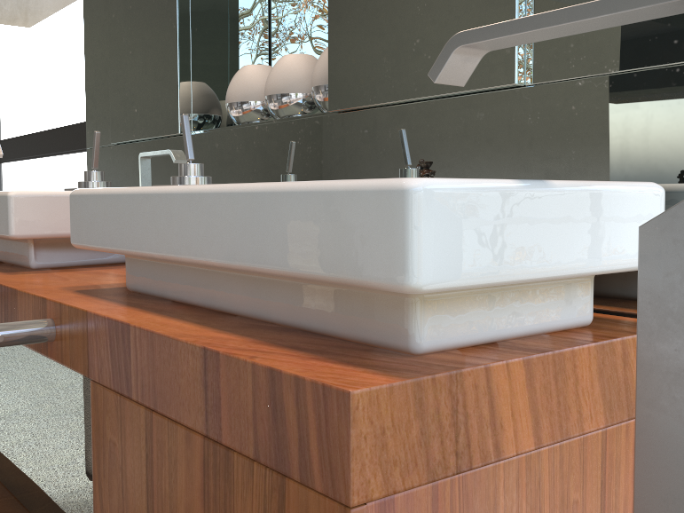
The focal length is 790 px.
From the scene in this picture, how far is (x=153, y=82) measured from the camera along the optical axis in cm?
181

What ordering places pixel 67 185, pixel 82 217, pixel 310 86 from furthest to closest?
pixel 67 185 > pixel 310 86 > pixel 82 217

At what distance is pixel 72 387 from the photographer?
1.15 meters

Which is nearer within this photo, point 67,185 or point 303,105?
point 303,105

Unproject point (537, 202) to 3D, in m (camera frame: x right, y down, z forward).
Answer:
(0.17, -0.05, 0.66)

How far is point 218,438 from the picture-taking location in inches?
27.7

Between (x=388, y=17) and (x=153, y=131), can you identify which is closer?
(x=388, y=17)

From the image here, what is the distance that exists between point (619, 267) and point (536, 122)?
0.97ft

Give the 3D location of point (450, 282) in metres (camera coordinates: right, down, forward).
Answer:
(0.08, 0.02, 0.60)

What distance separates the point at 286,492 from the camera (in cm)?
62

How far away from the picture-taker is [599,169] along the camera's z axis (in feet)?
2.99

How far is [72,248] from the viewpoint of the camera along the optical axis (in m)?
1.56

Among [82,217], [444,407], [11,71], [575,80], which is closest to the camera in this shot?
[444,407]

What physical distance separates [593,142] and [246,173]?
79cm

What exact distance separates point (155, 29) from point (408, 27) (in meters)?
0.86

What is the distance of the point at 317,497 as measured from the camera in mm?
585

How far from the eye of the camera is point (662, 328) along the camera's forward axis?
0.56m

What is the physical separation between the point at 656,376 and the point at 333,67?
849mm

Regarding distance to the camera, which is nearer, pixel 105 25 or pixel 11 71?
pixel 105 25

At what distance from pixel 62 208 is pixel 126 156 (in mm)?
560

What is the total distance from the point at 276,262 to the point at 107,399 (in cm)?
32

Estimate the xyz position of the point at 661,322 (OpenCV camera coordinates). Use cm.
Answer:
(23, 5, 56)

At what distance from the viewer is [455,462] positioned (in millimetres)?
615
